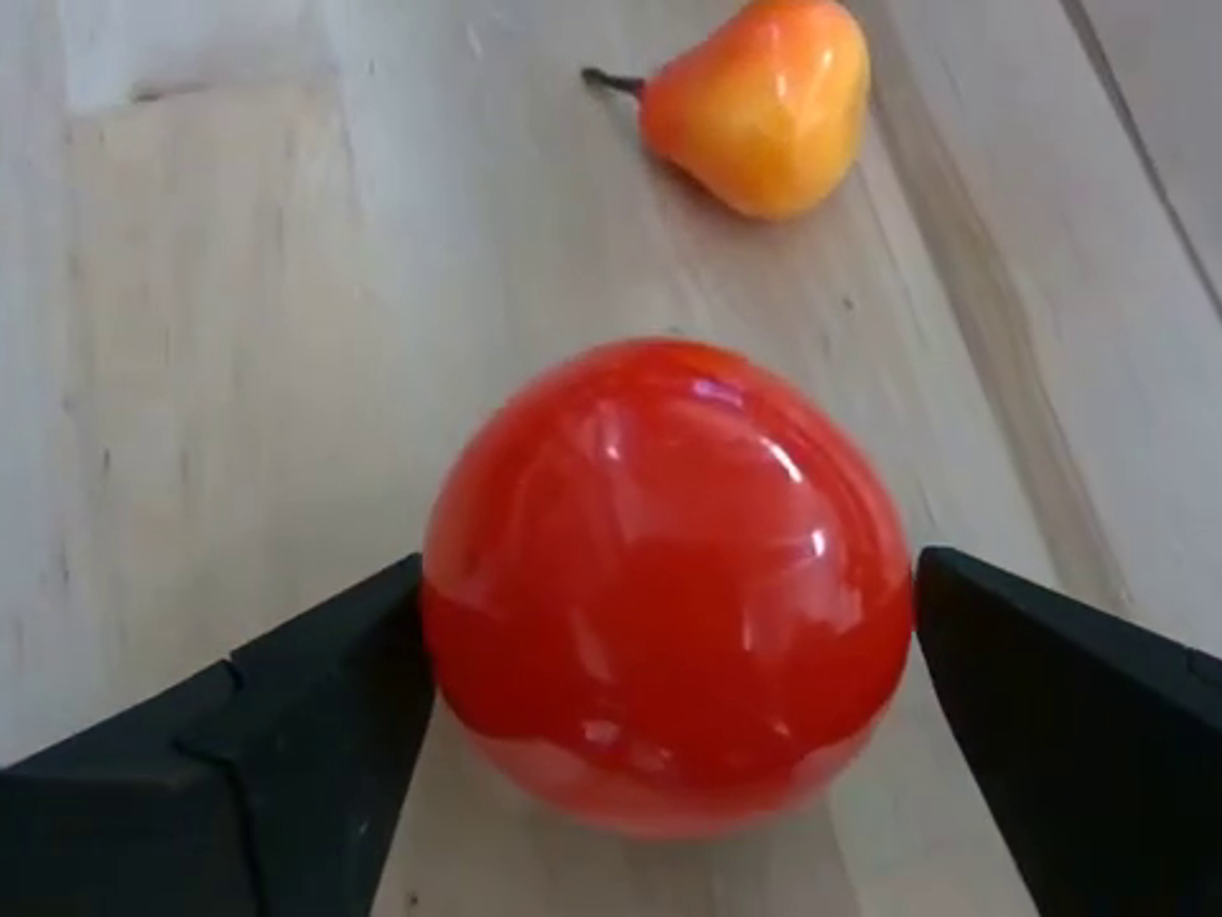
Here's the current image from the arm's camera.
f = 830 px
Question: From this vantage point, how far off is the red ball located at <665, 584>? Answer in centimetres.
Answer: roughly 7.6cm

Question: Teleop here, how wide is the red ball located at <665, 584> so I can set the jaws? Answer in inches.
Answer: roughly 2.0in

